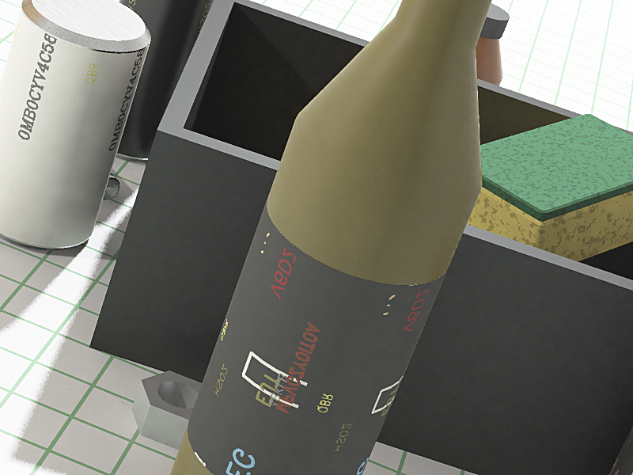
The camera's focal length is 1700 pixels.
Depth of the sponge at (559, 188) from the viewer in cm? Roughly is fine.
Approximately 84 cm.
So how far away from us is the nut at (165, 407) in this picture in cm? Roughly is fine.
Approximately 76 cm.
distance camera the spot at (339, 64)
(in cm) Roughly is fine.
Approximately 94 cm.
